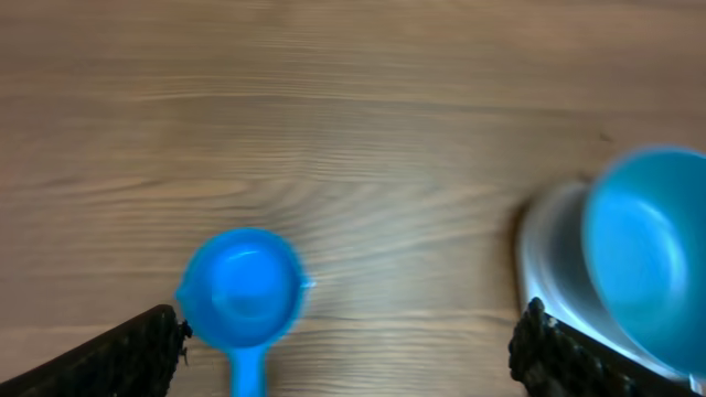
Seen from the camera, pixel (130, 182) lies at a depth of 31.6 centimetres.
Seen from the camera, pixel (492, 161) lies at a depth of 37.1 centimetres.
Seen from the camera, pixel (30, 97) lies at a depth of 32.3 centimetres.
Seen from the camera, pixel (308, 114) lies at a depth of 35.6 centimetres.
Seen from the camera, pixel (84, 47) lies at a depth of 34.1 centimetres.
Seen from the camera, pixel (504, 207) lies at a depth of 35.9 centimetres.
